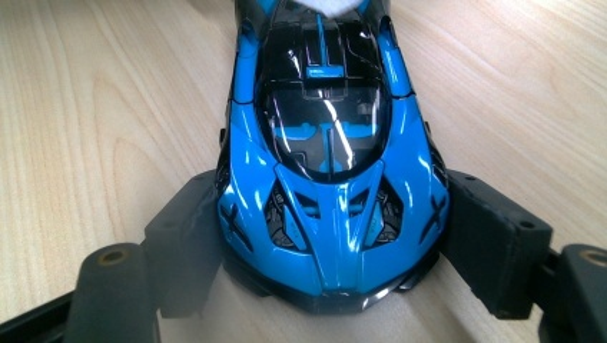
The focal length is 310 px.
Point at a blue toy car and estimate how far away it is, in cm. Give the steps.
Pixel: (331, 179)
Endpoints: (221, 156), (440, 156)
Apparent size = 440 - 221 = 219 px
True size ~ 5.8 cm
Distance from the camera = focal length * true size / apparent size = 310 * 5.8 / 219 = 8.2 cm
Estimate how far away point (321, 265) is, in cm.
8.4
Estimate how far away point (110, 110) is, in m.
0.136
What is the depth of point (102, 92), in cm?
14.1
